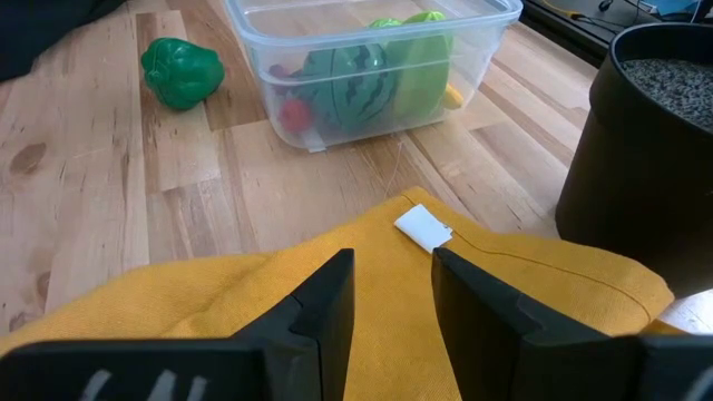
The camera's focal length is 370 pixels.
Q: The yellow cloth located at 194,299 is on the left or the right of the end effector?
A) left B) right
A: A) left
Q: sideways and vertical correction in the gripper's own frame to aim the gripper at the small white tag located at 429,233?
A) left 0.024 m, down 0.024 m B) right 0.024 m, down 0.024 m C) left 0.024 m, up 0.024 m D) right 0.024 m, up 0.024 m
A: B) right 0.024 m, down 0.024 m
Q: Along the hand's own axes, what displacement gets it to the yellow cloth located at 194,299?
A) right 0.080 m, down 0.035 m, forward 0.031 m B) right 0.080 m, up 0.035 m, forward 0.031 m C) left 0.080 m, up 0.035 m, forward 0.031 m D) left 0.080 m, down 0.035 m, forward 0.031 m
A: D) left 0.080 m, down 0.035 m, forward 0.031 m
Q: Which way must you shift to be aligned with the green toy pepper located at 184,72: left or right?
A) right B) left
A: B) left
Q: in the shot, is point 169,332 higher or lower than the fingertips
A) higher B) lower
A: B) lower
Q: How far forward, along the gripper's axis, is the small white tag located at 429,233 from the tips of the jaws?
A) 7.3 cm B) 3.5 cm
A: A) 7.3 cm
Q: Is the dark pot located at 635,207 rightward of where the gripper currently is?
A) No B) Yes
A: B) Yes
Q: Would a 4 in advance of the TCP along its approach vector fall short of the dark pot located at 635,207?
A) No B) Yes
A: A) No
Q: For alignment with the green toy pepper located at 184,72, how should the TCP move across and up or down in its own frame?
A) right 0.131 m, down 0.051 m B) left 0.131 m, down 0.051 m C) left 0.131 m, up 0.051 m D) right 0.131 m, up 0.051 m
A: C) left 0.131 m, up 0.051 m
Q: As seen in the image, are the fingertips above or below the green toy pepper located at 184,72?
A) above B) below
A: B) below
